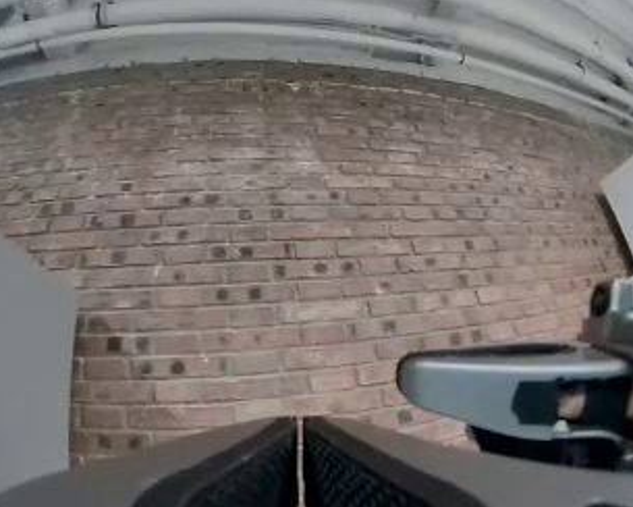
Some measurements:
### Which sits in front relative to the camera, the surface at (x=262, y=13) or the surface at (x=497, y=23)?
Looking at the surface at (x=262, y=13) and the surface at (x=497, y=23), the camera sits closer to the surface at (x=262, y=13).

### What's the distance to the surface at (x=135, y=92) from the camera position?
The estimated depth of the surface at (x=135, y=92) from the camera is 1045mm.

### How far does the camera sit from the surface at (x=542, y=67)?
Measured from the camera, the surface at (x=542, y=67) is 1333mm away.

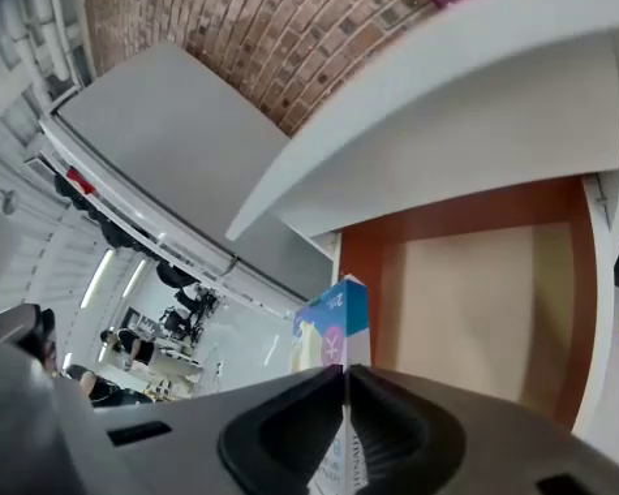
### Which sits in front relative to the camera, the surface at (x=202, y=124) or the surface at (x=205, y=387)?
Looking at the surface at (x=202, y=124) and the surface at (x=205, y=387), the camera sits closer to the surface at (x=202, y=124).

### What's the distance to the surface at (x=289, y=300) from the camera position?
The estimated depth of the surface at (x=289, y=300) from the camera is 661mm.

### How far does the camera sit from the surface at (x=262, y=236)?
Measured from the camera, the surface at (x=262, y=236) is 645mm away.

